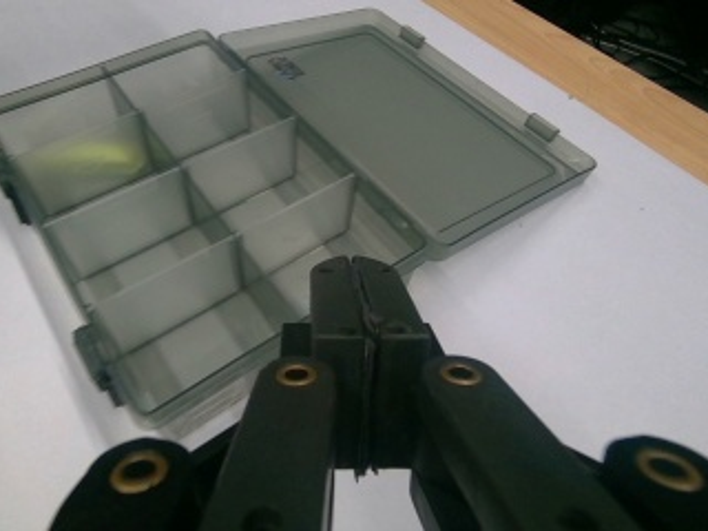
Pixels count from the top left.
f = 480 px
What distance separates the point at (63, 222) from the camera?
190mm or so.
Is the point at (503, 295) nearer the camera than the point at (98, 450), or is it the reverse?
The point at (98, 450) is closest.
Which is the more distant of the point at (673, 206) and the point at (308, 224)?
The point at (673, 206) is the farther one.
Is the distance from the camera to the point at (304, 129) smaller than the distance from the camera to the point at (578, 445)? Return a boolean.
False
